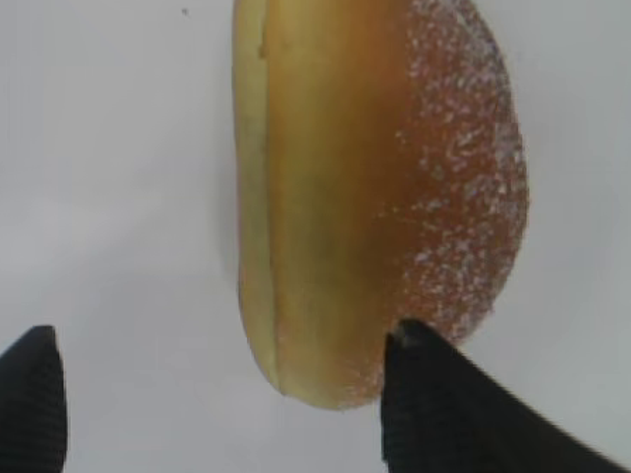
### Are my fingertips within 9cm of the bread at <373, 156>? Yes or no?
Yes.

